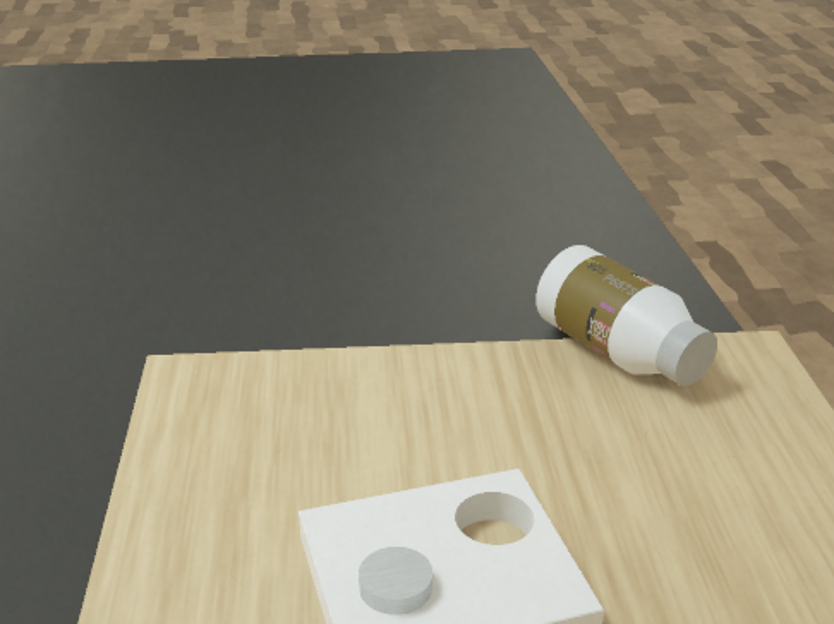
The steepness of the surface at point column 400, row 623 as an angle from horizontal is 2 degrees.
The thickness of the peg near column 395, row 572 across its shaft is 2.8 centimetres.
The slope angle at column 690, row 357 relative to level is 89 degrees.
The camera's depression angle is 30 degrees.
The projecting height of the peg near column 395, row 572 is 0.8 centimetres.
